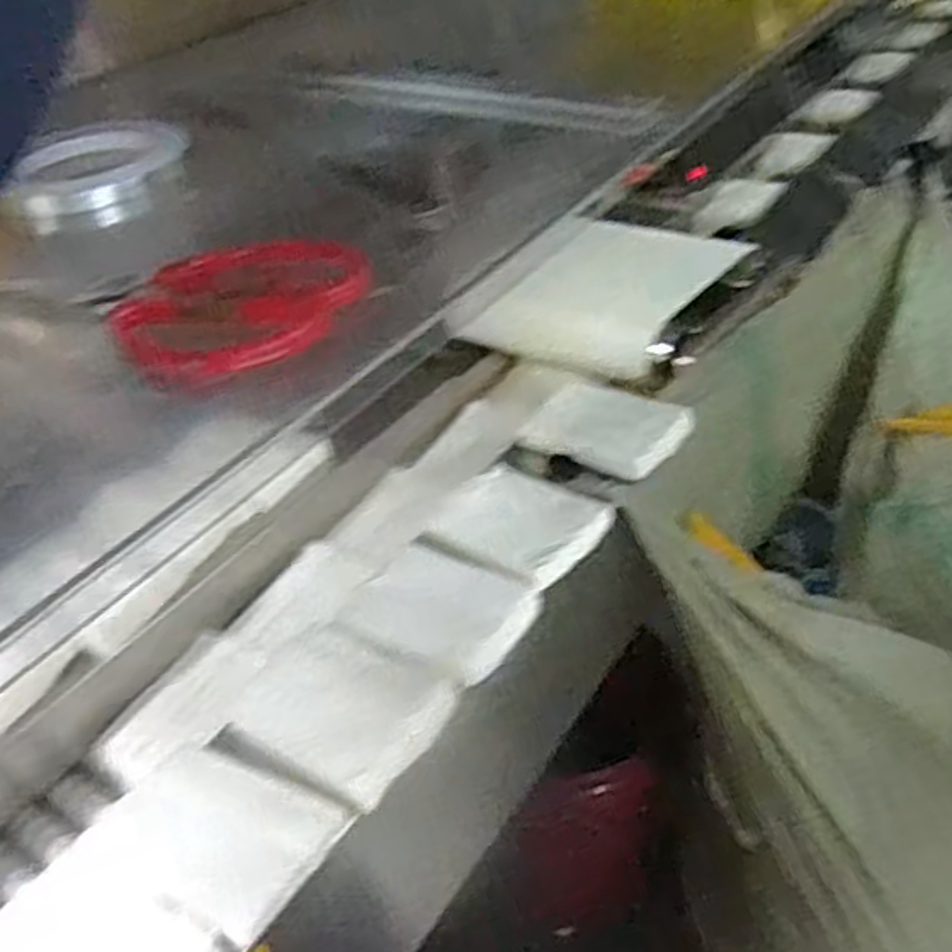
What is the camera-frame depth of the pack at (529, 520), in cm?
61.5
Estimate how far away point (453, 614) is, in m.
0.541
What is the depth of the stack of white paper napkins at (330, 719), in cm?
50.7
